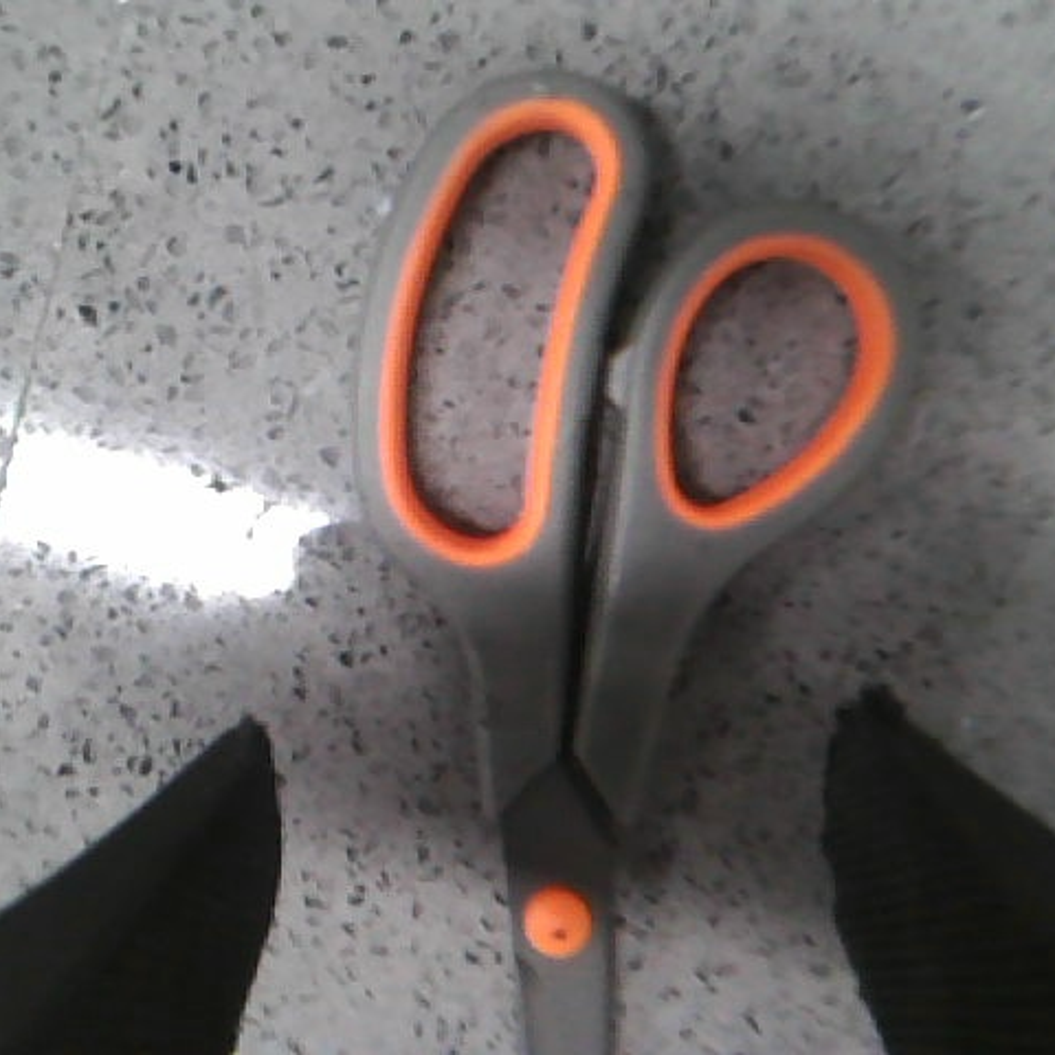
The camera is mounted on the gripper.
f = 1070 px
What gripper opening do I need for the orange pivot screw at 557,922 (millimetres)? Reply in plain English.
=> The orange pivot screw at 557,922 is approximately 10 millimetres in width.
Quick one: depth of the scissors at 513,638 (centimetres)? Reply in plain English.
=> The scissors at 513,638 is at a depth of 15.9 centimetres.
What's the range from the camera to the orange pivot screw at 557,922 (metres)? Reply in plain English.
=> The orange pivot screw at 557,922 appears at a camera distance of 0.161 metres.
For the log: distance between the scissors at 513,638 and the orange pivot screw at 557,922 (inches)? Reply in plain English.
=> The direct distance between the scissors at 513,638 and the orange pivot screw at 557,922 works out to 1.7 inches.
